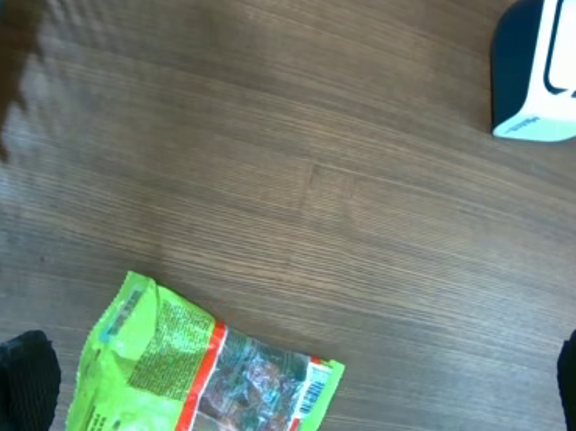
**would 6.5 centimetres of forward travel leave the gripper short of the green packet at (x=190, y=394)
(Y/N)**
Y

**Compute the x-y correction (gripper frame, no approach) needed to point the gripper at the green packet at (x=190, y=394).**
Shift 0.08 metres to the left and 0.19 metres down.

